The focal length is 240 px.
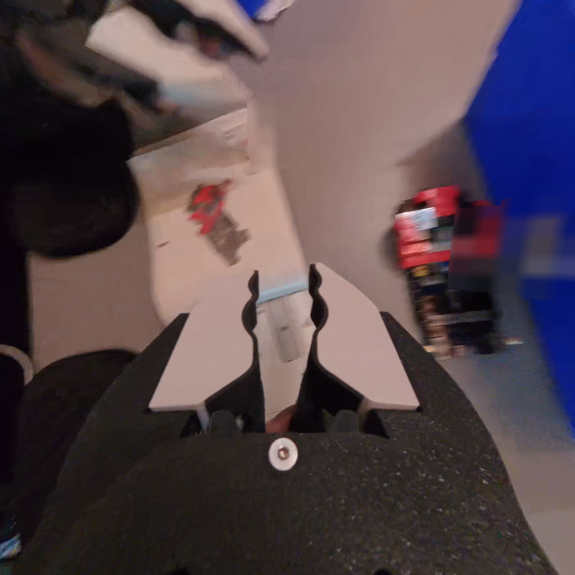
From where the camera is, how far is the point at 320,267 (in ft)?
0.400

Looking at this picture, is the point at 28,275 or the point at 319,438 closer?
the point at 319,438

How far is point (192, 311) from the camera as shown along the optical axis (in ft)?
0.310

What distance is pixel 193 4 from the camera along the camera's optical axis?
0.147 metres

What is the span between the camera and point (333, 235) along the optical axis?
213mm

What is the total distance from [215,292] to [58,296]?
9.27 inches

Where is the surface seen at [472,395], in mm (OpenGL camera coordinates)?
(141, -82, -183)

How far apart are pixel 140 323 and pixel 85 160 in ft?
0.550

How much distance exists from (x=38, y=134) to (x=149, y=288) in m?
0.183

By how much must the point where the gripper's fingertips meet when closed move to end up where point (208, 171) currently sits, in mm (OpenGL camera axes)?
(-75, 103, -90)

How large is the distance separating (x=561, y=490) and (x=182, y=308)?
311mm

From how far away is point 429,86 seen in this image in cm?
22.1

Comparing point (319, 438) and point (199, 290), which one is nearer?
point (319, 438)

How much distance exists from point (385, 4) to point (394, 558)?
386mm

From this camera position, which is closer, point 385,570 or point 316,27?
point 385,570

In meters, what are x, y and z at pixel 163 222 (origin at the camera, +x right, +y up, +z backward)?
(-0.120, 0.063, -0.232)

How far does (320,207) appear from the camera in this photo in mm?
218

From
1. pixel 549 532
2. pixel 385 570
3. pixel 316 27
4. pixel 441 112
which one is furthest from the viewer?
pixel 316 27

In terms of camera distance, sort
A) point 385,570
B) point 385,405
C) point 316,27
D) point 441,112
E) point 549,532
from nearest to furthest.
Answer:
1. point 385,570
2. point 385,405
3. point 549,532
4. point 441,112
5. point 316,27

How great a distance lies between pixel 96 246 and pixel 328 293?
0.245 m

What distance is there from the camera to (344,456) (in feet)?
0.161

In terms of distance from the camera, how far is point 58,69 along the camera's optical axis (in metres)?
0.168

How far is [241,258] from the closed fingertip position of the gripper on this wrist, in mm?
75

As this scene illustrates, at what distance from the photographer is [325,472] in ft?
0.154

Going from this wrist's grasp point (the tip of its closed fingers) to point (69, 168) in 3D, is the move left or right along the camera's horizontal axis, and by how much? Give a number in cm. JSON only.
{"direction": "left", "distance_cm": 20.9}

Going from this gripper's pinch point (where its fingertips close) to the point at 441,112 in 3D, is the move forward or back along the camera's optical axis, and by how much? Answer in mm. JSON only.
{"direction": "forward", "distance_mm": 72}

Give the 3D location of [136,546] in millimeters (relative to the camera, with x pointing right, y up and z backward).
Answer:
(-24, -42, -39)
